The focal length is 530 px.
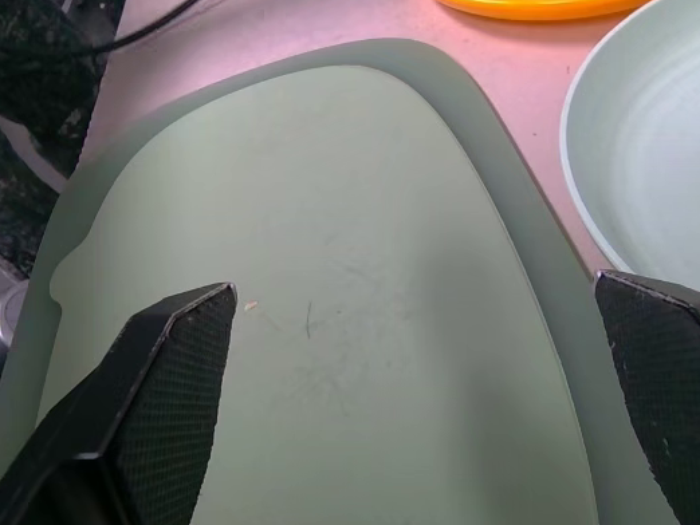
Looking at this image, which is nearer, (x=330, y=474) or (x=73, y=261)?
(x=330, y=474)

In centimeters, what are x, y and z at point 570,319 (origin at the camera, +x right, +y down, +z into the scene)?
(6.6, 1.7, 15.6)

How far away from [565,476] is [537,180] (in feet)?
0.352

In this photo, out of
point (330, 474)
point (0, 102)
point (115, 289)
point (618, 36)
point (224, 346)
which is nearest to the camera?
point (224, 346)

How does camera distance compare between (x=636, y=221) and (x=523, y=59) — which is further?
(x=523, y=59)

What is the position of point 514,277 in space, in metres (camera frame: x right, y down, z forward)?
(0.053, 0.005, 0.168)

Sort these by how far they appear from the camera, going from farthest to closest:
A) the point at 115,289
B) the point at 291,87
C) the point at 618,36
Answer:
the point at 291,87
the point at 115,289
the point at 618,36

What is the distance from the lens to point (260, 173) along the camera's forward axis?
238 mm

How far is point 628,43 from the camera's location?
0.617 ft

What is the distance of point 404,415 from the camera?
0.505 feet

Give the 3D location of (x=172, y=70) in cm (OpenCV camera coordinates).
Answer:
(-11.2, -12.1, 33.5)

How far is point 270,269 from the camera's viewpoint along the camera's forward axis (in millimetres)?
204

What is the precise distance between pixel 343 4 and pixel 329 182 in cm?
15.1

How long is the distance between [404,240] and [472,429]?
7.3 centimetres

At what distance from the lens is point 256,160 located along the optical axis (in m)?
0.244

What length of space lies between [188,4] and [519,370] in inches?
13.93

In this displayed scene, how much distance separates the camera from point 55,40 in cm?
69.8

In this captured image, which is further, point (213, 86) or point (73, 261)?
point (213, 86)

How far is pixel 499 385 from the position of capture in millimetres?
150

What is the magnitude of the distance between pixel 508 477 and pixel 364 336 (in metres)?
0.062

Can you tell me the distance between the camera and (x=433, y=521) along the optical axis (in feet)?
0.440

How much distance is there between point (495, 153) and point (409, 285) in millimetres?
67

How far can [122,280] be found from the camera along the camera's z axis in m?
0.226
